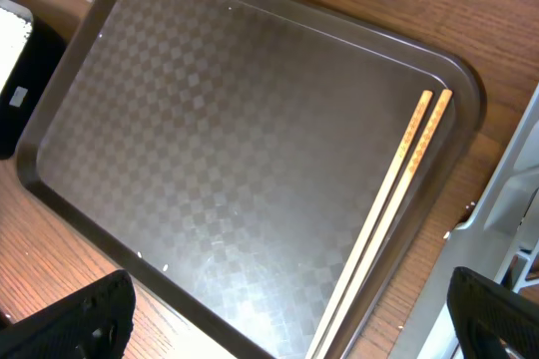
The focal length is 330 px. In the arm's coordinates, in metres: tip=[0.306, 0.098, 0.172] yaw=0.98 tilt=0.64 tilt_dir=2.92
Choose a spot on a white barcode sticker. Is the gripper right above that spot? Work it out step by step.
White barcode sticker: pixel (21, 91)
Spot straight below the gripper: (340, 255)
Gap right in the image ~ -0.348 m
Gap up in the image ~ 0.170 m
Image right, in the arm's axes = (cos(yaw), sin(yaw)) = (cos(0.98), sin(0.98)) = (0.557, 0.830)
Image up, in the arm's axes = (-sin(yaw), cos(yaw)) = (-0.830, 0.557)
Move = gap right * image right + gap up * image up = -0.348 * (0.557, 0.830) + 0.170 * (-0.830, 0.557) = (-0.335, -0.194) m
Goal = tip + move = (0.306, 0.098) + (-0.335, -0.194) = (-0.029, -0.096) m
Length of the move = sqrt((-0.335)**2 + (-0.194)**2) = 0.387 m
Lined up (within 0.02 m)? 0.387 >= 0.02, so no
